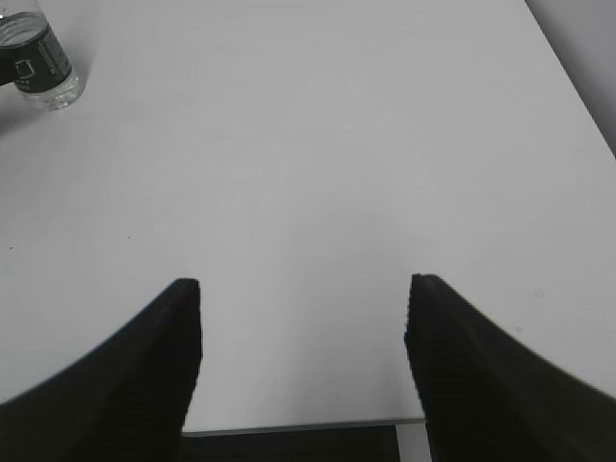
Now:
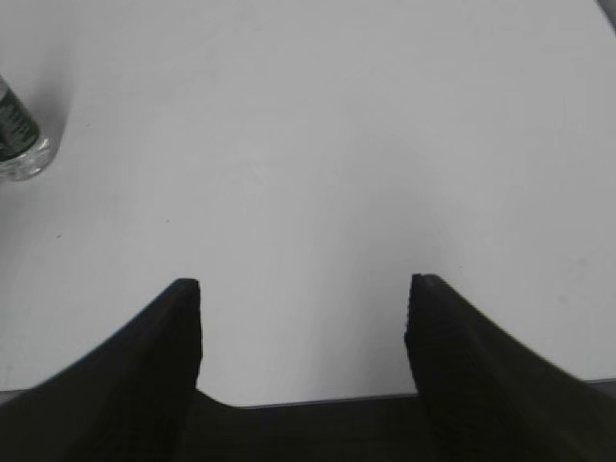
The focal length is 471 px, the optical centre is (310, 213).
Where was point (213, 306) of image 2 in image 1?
hidden
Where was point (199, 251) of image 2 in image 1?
[155, 268]
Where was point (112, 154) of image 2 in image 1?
[73, 169]
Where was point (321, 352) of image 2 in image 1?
[277, 375]
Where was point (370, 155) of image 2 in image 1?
[335, 183]
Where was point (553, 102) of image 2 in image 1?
[509, 145]
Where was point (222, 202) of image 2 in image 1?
[184, 220]
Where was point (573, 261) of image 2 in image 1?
[528, 291]
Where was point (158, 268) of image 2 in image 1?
[109, 283]
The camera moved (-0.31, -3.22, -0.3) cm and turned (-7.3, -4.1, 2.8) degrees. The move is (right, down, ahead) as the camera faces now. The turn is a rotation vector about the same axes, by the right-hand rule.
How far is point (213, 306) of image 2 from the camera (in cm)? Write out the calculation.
Same point in image 1: hidden, so can't triangulate
Depth by eye ≈ 37.9 cm
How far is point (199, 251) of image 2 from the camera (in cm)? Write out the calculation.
Same point in image 1: (155, 268)
Lens distortion: small
Corrected for the turn = (155, 268) rotated by (7.3, 4.1, -2.8) degrees = (194, 214)
Disparity in y = 214 − 251 = -37 px
Pixels from centre = 214 − 213 = 1 px
Depth = (focal length × move down − pixels from centre × move ahead) ÷ disparity = (471 × (-3.22) − 1 × (-0.3)) ÷ (-37) = (-1516.62 − (-0.3)) ÷ (-37) = -1516.32 ÷ (-37) = 41.0 cm
